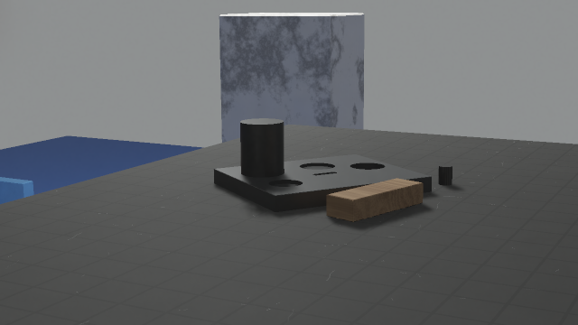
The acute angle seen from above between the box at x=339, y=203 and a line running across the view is 44°.
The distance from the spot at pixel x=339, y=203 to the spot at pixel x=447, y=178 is 21.1 cm.
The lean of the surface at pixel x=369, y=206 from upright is 0°.
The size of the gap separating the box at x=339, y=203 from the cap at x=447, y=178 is 9.1 cm.
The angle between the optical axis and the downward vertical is 79°.
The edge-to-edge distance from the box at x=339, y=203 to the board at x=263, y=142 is 0.7 cm.
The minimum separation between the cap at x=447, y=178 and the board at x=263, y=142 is 3.2 cm.
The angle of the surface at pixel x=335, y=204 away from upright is 0°.
